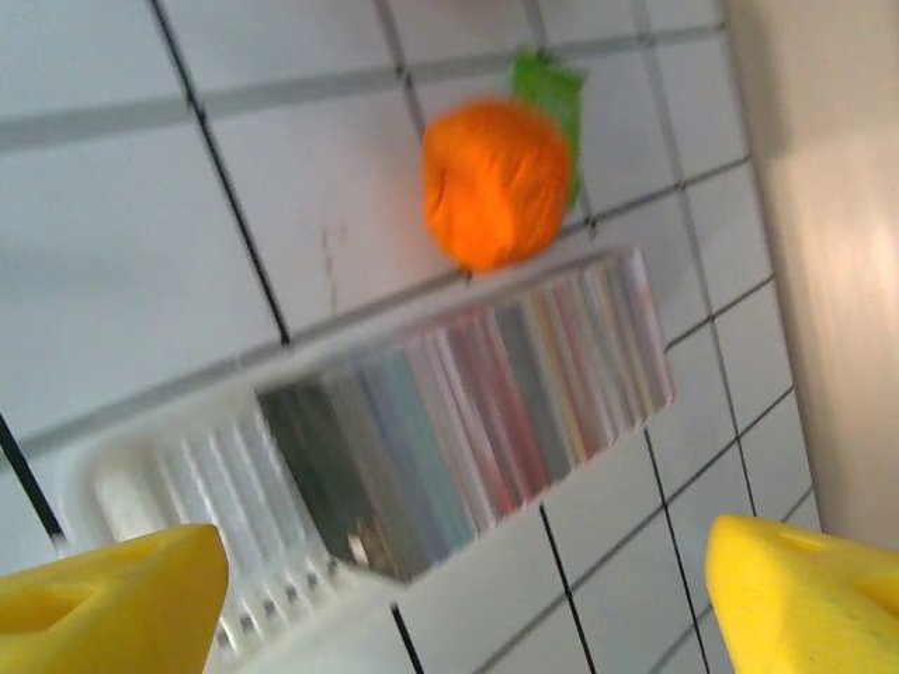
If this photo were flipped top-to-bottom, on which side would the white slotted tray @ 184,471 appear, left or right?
left
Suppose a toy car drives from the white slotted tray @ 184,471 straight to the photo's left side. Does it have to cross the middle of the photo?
no
